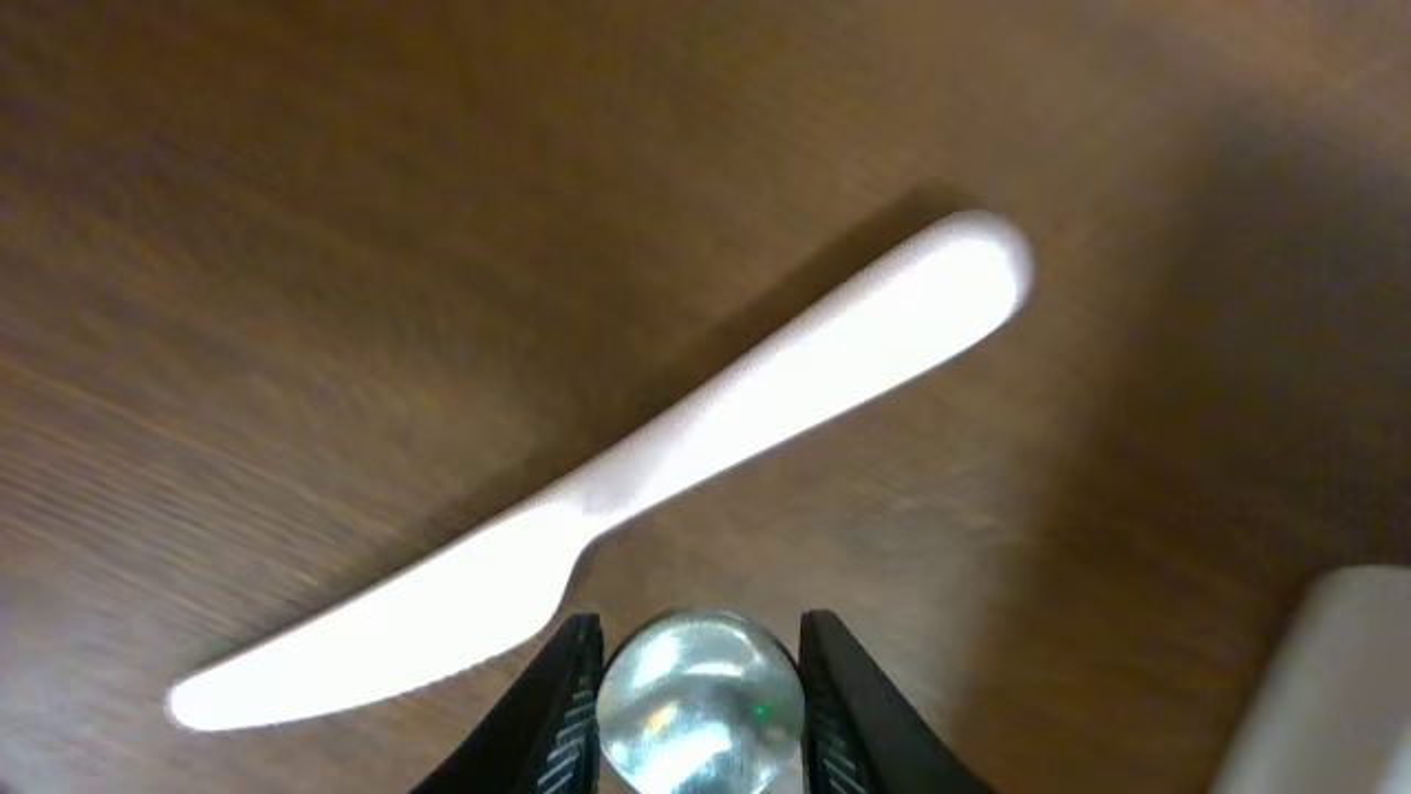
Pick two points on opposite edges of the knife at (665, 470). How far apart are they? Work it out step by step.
Real span ≈ 17.6 cm
Endpoints: (245, 726), (1028, 250)
Apparent span = √((1028 − 245)² + (726 − 250)²) = 916 px
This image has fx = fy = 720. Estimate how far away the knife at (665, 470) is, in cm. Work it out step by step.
Distance from the camera = focal length × real span / apparent span = 720 × 17.6 / 916 = 13.8 cm
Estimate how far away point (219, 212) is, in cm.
13.0
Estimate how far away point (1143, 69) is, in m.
0.14
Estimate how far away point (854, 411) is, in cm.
13.7
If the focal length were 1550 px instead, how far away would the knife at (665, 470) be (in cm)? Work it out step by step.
Distance from the camera = focal length × real span / apparent span = 1550 × 17.6 / 916 = 29.8 cm
